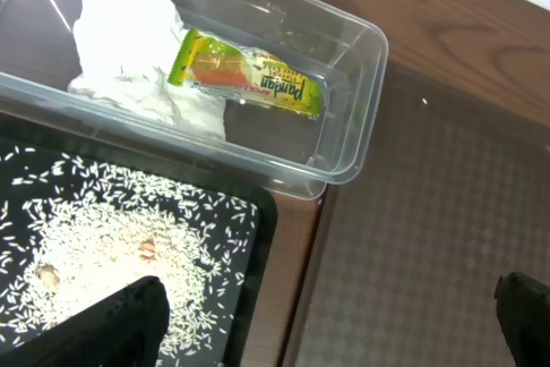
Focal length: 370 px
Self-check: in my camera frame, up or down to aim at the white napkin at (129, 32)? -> Camera frame says up.
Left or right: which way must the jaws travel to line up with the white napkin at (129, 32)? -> Left for the white napkin at (129, 32).
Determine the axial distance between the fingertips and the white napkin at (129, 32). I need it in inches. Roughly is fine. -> Approximately 10 inches.
